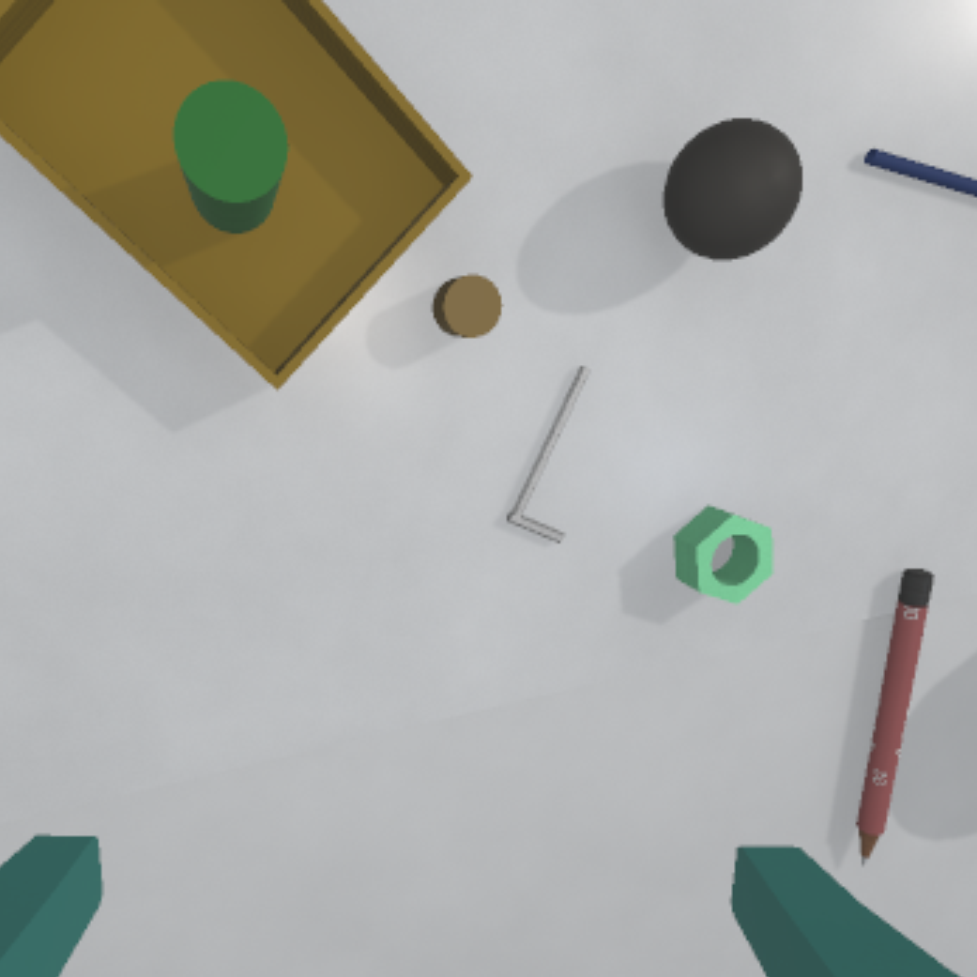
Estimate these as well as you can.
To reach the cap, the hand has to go right.
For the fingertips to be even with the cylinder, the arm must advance 3 inches.
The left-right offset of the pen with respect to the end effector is 7 inches right.
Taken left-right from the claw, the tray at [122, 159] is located 3 inches left.
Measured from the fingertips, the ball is 7 inches away.
